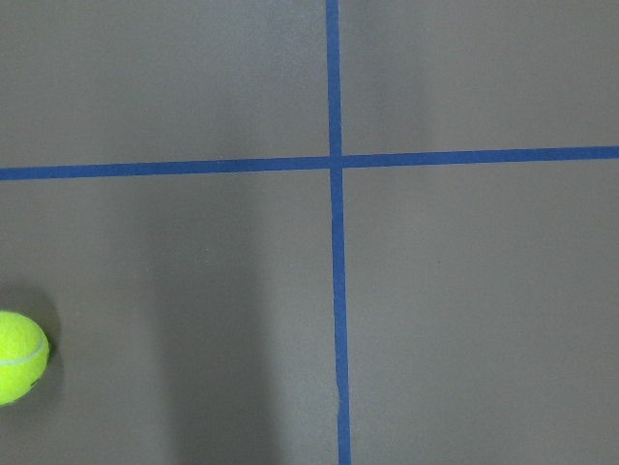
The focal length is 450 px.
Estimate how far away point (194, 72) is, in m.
0.365
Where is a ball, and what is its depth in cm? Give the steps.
Location: (24, 346)
Opposite edges: (24, 316), (24, 394)
Span in pixels = 394 - 316 = 78 px
True span ~ 5.7 cm
Distance from the camera = focal length * true span / span in pixels = 450 * 5.7 / 78 = 32.9 cm
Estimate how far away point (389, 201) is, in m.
0.365
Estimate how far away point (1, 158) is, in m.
0.368
